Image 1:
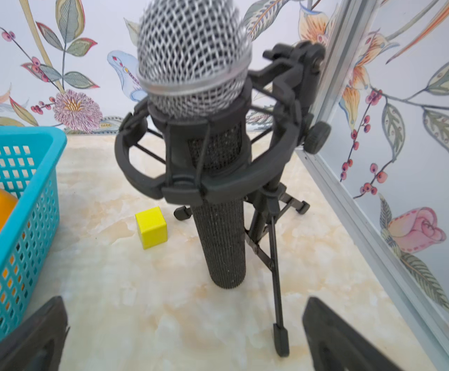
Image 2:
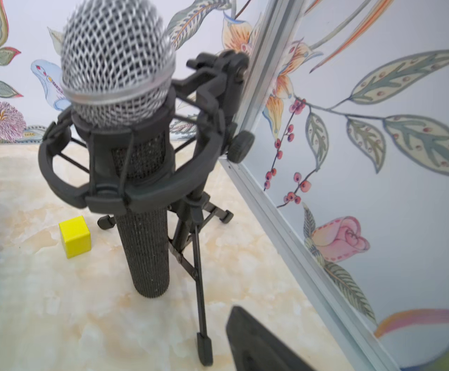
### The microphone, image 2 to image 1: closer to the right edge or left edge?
Right edge.

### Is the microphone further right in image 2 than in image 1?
No.

